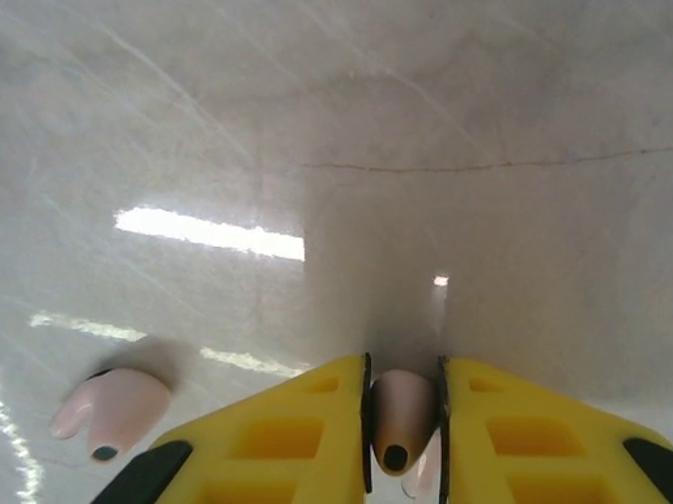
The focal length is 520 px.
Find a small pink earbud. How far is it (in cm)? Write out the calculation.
Pixel: (403, 426)
Edges: (404, 370), (404, 474)
Span in pixels = 474 - 370 = 104 px
Actual span ≈ 1.7 cm
Distance from the camera = focal length · actual span / span in pixels = 520 · 1.7 / 104 = 8.5 cm
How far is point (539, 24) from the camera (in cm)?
6.6
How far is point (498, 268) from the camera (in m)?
0.083
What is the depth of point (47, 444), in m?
0.120
